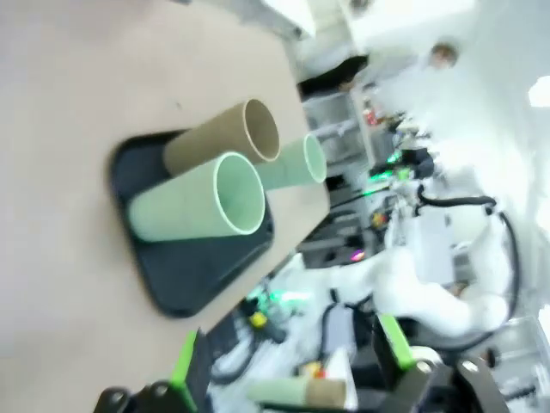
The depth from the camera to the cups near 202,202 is 29.3 centimeters.
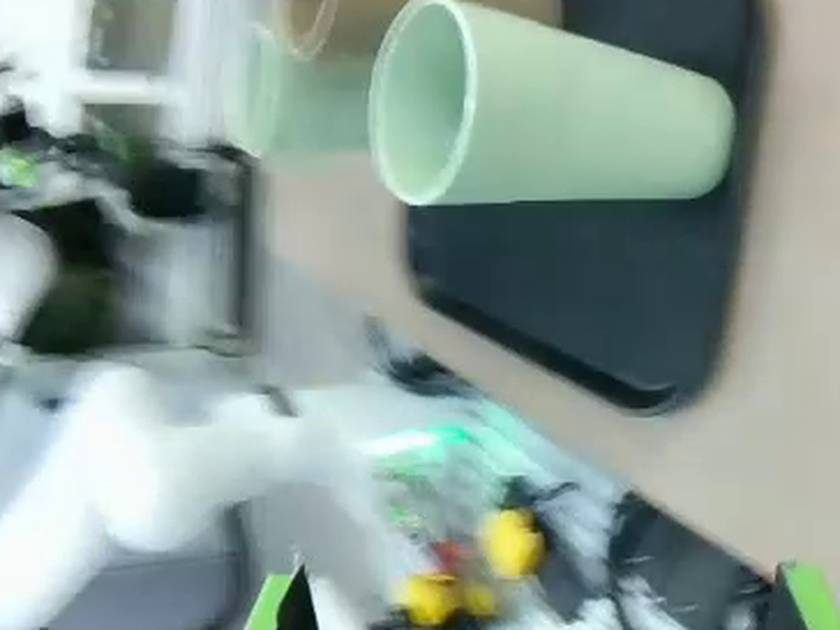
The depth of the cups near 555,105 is 32.0 centimeters.
